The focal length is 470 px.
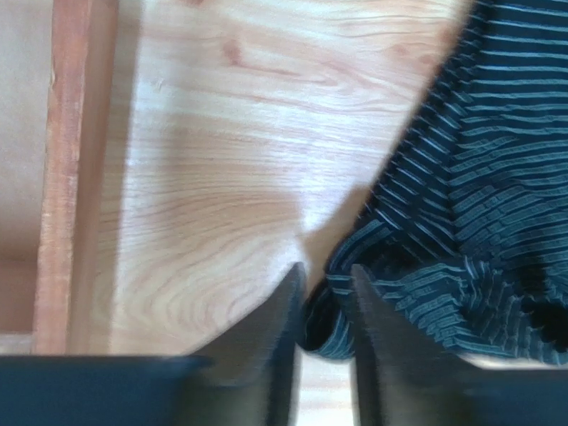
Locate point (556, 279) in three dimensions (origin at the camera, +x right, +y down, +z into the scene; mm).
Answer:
(126, 31, 202)

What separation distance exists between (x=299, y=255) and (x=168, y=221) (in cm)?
5.0

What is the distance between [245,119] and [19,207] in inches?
2.99

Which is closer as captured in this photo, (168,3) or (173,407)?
(173,407)

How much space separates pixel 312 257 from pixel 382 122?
0.058 m

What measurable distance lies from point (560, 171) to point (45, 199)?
19.3cm

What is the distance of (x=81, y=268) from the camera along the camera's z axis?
136mm

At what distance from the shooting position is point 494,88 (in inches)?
6.89

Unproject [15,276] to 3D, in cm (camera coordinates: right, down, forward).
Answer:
(-8.0, 1.9, 14.6)

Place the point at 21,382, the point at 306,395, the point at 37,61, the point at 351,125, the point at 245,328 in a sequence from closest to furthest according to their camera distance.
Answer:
the point at 21,382 < the point at 245,328 < the point at 37,61 < the point at 351,125 < the point at 306,395

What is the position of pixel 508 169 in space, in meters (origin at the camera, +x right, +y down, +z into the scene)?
(0.094, -0.018, 0.186)

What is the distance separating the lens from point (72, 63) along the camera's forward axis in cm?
10.2

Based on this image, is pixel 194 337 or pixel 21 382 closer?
pixel 21 382

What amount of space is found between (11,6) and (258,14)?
70 mm

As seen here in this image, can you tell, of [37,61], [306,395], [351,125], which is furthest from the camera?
[306,395]

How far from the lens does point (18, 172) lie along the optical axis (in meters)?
0.149

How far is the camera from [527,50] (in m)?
0.173

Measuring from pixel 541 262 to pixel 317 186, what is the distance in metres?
0.111

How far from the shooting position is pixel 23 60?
14.1 cm

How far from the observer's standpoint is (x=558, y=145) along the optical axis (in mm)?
188

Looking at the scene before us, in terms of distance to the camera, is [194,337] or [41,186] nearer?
[41,186]

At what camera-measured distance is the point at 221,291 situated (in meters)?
0.178

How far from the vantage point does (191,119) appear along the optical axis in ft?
0.517
